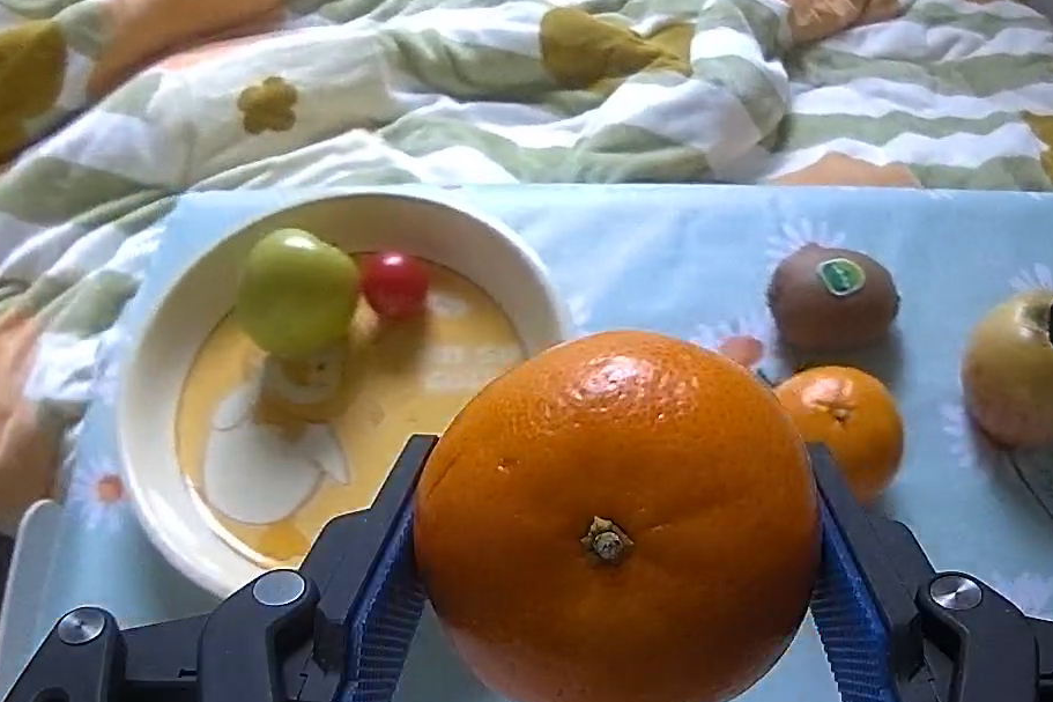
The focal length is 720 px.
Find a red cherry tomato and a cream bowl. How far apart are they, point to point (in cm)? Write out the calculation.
Red cherry tomato: at (395, 283), depth ~ 30.0 cm
Cream bowl: at (176, 374), depth ~ 27.7 cm
Gap across the image ~ 11.3 cm
Depth gap = 30.0 - 27.7 = 2.3 cm
Distance = sqrt(gap across the image**2 + depth gap**2) = sqrt(11.3**2 + 2.3**2) = 11.5 cm
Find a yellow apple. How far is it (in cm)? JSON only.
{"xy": [1025, 374], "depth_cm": 26.7}
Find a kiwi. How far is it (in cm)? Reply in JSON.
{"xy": [831, 293], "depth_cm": 30.5}
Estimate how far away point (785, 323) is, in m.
0.315
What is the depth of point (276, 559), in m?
0.237
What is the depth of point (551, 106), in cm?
72.6
